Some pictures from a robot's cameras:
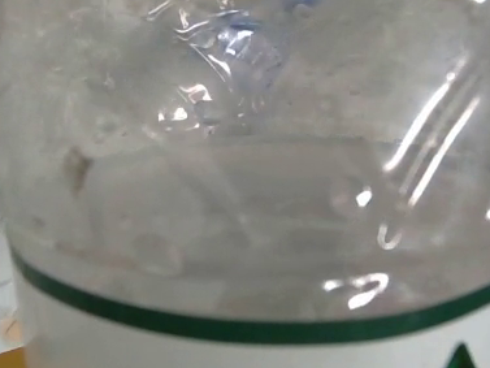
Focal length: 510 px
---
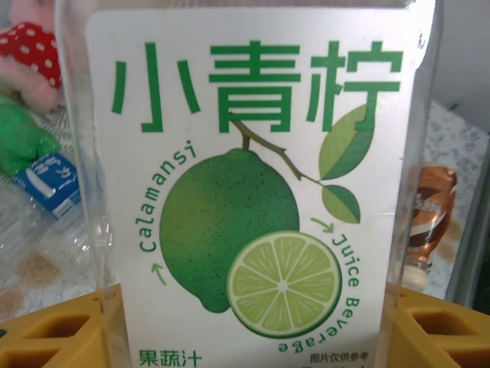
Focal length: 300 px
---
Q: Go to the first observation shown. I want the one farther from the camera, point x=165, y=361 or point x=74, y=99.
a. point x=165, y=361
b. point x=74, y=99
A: b.
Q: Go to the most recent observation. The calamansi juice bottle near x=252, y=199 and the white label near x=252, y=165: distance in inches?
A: 0.2 in.
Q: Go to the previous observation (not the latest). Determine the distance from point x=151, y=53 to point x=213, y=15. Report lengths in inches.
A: 0.9 in.
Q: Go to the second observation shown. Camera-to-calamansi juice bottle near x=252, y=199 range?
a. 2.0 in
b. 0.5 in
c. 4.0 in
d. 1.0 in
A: a.
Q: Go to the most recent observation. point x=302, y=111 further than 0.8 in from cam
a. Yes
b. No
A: a.
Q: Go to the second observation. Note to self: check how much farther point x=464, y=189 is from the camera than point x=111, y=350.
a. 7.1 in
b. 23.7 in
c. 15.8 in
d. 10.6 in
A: c.
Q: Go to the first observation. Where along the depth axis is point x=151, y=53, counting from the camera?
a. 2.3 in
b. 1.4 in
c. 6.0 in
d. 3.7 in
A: c.
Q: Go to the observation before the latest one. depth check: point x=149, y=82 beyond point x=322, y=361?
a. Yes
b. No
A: a.
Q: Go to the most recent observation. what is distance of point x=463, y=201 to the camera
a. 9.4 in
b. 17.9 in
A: b.
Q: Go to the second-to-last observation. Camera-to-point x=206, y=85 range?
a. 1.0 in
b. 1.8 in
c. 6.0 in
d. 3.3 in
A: c.
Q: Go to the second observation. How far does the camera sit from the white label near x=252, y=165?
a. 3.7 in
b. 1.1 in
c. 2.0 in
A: c.
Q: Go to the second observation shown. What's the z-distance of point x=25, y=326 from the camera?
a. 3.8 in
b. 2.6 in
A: b.
